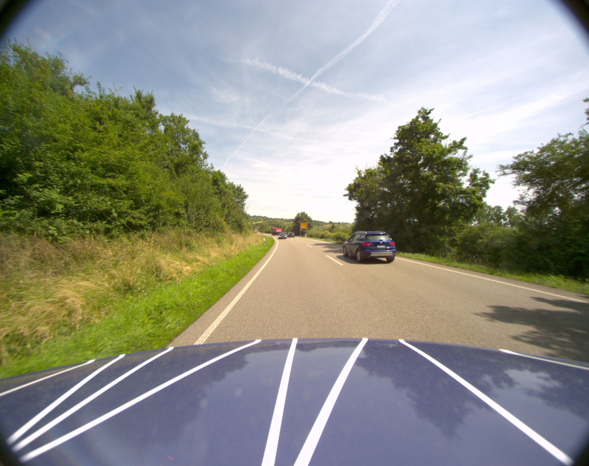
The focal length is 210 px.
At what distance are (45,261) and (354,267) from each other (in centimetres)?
1023

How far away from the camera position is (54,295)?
4.08m

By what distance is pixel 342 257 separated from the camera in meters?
13.4

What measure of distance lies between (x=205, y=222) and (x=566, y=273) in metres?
18.1

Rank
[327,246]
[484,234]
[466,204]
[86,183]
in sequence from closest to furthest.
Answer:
[86,183] < [466,204] < [327,246] < [484,234]

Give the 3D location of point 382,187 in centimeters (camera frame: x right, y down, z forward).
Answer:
(820, -455, 1958)

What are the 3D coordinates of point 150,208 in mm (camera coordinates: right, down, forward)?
(-6841, -1235, 9717)

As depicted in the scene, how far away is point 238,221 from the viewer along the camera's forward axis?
94.7 ft

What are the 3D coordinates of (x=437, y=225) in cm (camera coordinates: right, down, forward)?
(934, -62, 1363)

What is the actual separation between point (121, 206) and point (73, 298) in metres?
5.50

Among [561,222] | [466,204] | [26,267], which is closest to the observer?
[26,267]

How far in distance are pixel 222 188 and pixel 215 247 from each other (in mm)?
32138

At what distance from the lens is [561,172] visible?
7504 millimetres

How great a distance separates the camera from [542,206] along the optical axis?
815 centimetres

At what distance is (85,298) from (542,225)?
14678 millimetres

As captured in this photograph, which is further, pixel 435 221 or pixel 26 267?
pixel 435 221

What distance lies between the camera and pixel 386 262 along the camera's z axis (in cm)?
775

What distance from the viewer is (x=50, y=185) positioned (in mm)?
6381

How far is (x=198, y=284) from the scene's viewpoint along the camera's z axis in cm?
696

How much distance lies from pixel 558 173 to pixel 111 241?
678 inches

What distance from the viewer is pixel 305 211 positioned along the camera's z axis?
73.3m

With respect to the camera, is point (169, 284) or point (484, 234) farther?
point (484, 234)

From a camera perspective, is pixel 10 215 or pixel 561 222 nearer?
pixel 10 215
